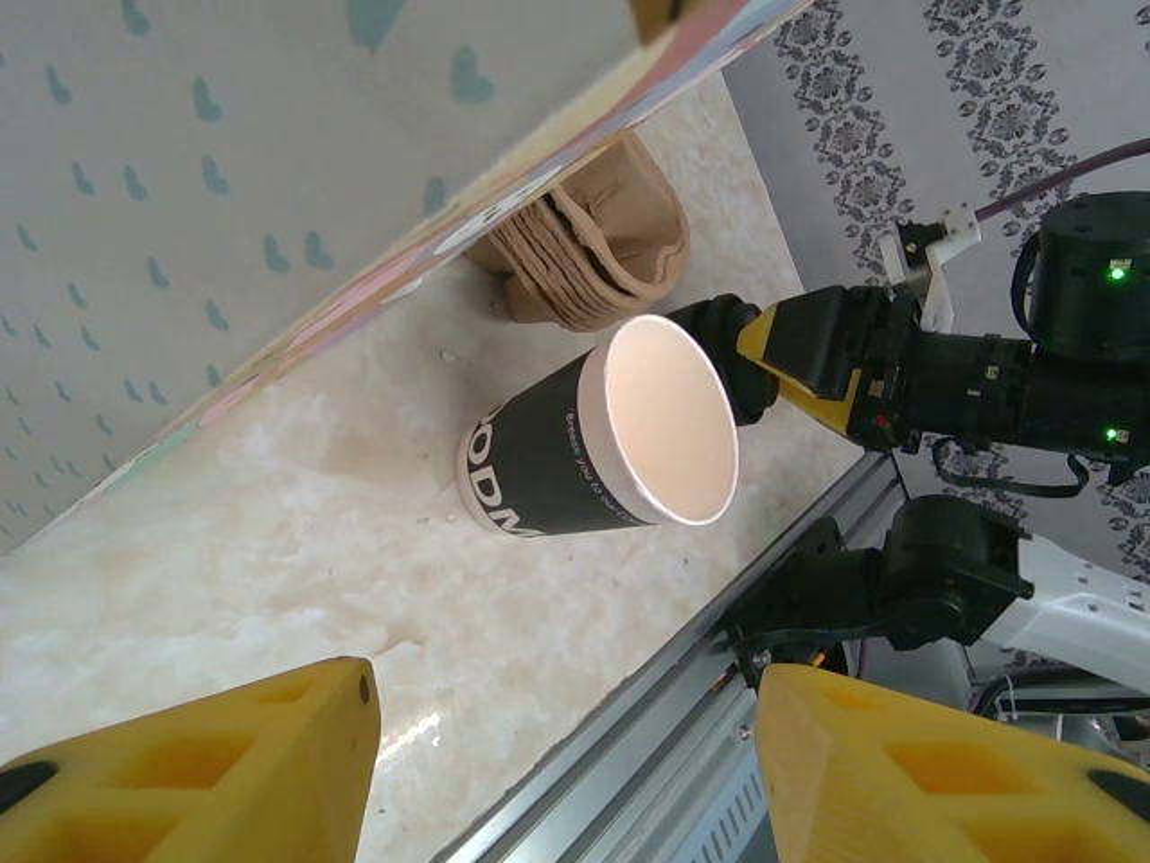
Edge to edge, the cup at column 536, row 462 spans 2.9 in.
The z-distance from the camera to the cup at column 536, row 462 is 11.5 in.
